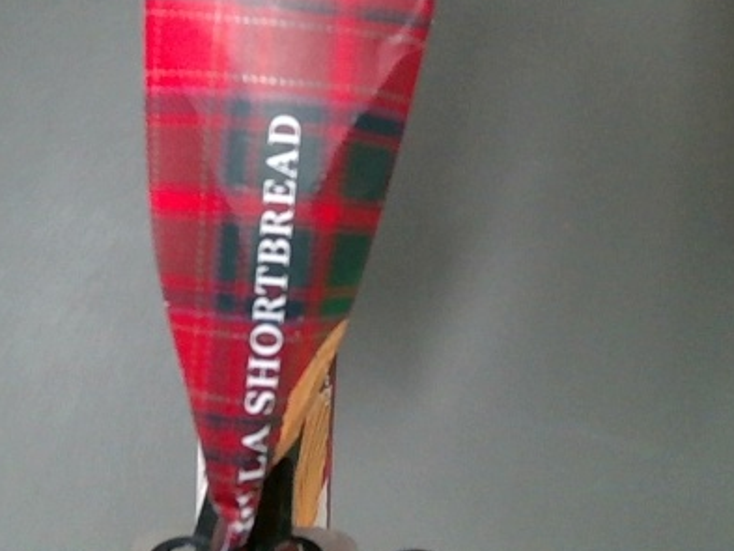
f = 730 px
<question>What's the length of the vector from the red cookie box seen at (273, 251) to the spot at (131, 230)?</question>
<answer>28.5 centimetres or so.</answer>
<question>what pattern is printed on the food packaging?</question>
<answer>Red and green tartan plaid</answer>
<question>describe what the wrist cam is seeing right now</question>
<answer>A shiny packet with shortbread branding fills the upper left and narrows toward the gripper at the bottom edge. Part of something golden-tan shows behind its lower right side. The background is a plain grey surface with soft shadows.</answer>
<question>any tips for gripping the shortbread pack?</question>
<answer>Grip gently, contents may crumble</answer>
